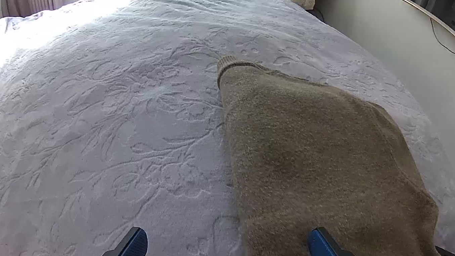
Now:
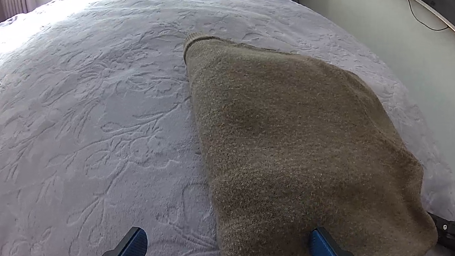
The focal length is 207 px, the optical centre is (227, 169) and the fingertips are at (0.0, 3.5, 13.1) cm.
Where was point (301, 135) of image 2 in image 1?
[331, 179]
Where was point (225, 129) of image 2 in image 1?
[261, 170]
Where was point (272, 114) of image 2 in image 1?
[306, 156]
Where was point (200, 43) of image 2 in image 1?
[236, 70]
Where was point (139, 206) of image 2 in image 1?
[170, 234]
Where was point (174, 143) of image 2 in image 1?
[206, 173]
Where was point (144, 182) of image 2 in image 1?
[175, 211]
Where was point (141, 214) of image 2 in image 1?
[171, 242]
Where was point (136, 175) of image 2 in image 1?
[167, 202]
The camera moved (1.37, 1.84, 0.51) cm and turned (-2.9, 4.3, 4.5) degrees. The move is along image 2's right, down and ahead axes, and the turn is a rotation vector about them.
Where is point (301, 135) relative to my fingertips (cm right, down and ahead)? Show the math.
Same point in image 1: (331, 179)
Lens distortion: too large to triangulate
Depth: about 13.9 cm
Right of the camera: about 5.2 cm
Down from the camera: about -2.5 cm
From the fingertips = (right, down, depth) - fingertips = (5.2, -2.5, 13.9) - (0.0, 3.5, 13.1) = (5.2, -6.0, 0.8) cm
Would closing now pinch that exact spot? no
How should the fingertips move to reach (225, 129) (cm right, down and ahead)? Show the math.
Same point in image 1: (261, 170)
Lens distortion: small
Without the rotation = (261, 170) rotated by (2.9, -4.3, -4.5) degrees = (245, 158)
Shift in y = 158 - 129 = 29 px
Pixels from centre = 158 - 169 = -11 px
Depth = (focal length * move down - pixels from centre * move ahead) / shift = (207 * 1.84 - (-11) * 0.51) / 29 = (380.88 - (-5.61)) / 29 = 386.49 / 29 = 13.3 cm
Right of the camera = (x - centre x) * depth / focal length = (225 - 227) * 13.3 / 207 = -0.1 cm
Down from the camera = (y - centre y) * depth / focal length = (129 - 169) * 13.3 / 207 = -2.6 cm
From the fingertips = (right, down, depth) - fingertips = (-0.1, -2.6, 13.3) - (0.0, 3.5, 13.1) = (-0.1, -6.1, 0.2) cm
Would closing now pinch that exact spot? no
